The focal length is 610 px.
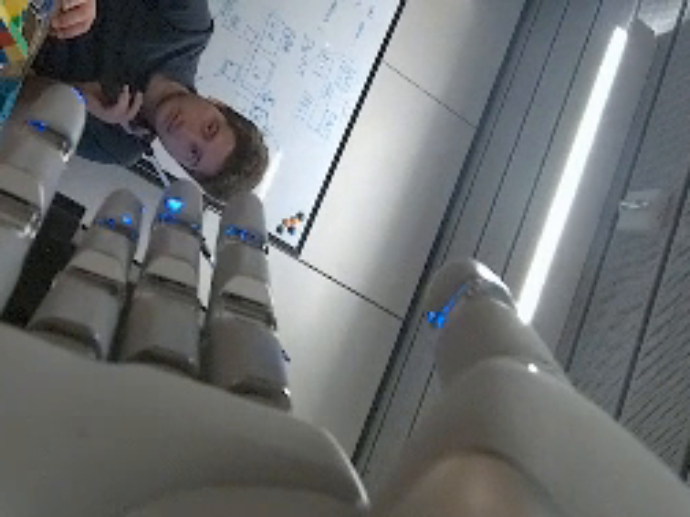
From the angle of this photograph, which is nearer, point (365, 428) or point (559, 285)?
point (559, 285)

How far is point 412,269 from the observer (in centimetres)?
261.2

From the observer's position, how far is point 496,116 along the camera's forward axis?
2.68m

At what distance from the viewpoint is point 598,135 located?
1991 millimetres

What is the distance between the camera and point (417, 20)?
8.586 ft

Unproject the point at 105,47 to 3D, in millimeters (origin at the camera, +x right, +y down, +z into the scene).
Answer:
(-528, -428, 1258)

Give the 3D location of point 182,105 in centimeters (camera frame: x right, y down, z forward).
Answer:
(-37.4, -32.3, 132.7)

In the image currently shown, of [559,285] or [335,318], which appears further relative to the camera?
[335,318]

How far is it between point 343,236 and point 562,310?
89.5cm

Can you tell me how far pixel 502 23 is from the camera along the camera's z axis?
9.200 feet

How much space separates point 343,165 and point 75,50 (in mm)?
1356

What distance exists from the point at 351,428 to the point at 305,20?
58.38 inches

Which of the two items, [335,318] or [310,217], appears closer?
[310,217]

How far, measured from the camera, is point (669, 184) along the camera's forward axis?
1.82 m

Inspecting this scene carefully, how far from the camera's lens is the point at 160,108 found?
132.5 centimetres

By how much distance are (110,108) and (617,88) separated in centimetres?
158.6

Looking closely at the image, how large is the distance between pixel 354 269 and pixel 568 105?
3.226ft

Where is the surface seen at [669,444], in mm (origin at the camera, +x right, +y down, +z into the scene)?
(742, 395, 1533)

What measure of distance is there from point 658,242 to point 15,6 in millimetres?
1692

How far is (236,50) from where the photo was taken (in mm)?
2004

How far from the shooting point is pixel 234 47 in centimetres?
200.0
